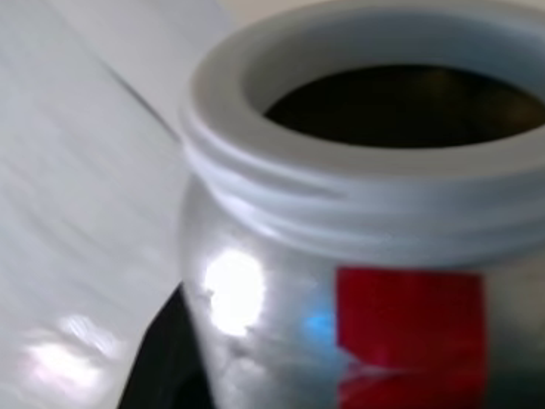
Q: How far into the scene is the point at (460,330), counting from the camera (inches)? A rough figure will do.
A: 2
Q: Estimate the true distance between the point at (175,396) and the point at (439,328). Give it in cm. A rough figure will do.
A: 4
